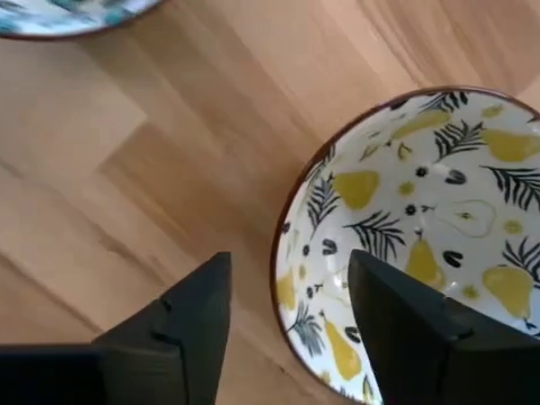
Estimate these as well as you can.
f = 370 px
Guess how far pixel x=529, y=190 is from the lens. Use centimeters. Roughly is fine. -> 15 cm
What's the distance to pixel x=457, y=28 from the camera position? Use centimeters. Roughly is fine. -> 17 cm
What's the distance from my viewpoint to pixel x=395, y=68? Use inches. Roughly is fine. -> 7 in
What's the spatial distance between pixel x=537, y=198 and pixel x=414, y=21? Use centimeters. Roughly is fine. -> 9 cm
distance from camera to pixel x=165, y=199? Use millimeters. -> 161 mm
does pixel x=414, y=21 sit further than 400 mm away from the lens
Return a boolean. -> False
